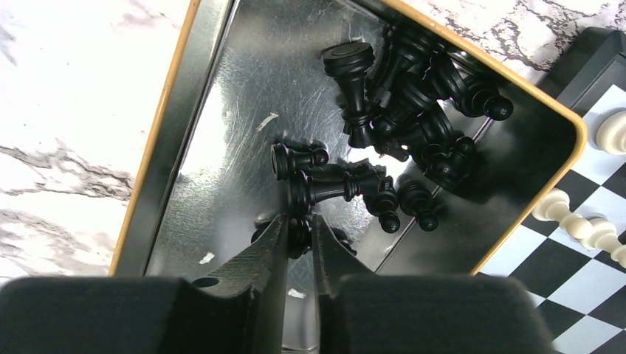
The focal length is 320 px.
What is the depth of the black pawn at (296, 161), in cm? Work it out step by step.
True span ≈ 2.4 cm
Opposite edges: (272, 161), (328, 161)
Span in the image = 328 - 272 = 56 px
Depth = focal length * true span / span in the image = 320 * 2.4 / 56 = 13.7 cm
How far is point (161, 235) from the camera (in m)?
0.16
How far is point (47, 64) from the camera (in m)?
0.12
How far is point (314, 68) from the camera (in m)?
0.12
